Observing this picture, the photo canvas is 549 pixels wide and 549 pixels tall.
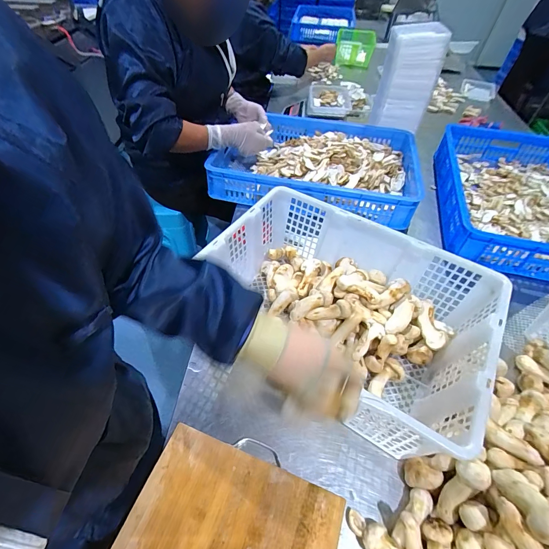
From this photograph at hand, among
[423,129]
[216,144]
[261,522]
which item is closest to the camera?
[261,522]

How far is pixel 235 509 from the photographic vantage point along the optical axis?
0.441 m

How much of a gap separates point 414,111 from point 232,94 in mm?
600

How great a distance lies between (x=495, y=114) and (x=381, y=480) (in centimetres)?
148.0

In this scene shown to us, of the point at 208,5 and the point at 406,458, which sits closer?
the point at 406,458

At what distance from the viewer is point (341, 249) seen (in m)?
0.728

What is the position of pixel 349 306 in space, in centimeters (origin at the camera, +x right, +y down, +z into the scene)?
(13.9, 6.2, 61.0)

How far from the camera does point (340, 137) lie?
104.9cm

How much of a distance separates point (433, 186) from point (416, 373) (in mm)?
675

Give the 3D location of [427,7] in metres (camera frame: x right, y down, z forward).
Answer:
(0.760, -1.343, 1.714)

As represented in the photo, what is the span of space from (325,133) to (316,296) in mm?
738

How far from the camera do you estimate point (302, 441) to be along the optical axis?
0.526 metres

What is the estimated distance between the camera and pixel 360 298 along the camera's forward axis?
0.637 metres

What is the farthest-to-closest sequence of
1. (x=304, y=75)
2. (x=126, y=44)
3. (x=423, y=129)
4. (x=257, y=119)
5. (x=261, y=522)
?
1. (x=304, y=75)
2. (x=423, y=129)
3. (x=257, y=119)
4. (x=126, y=44)
5. (x=261, y=522)

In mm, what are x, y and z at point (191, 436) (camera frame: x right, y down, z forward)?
(-135, 261, 496)

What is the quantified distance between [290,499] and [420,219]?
0.848m

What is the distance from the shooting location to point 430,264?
641 millimetres

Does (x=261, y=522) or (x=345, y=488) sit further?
(x=345, y=488)

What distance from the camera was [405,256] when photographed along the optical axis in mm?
659

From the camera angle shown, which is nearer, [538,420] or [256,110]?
[538,420]

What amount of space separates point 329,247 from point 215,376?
0.377m

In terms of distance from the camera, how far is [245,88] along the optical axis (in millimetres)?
1669

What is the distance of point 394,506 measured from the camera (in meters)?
0.480
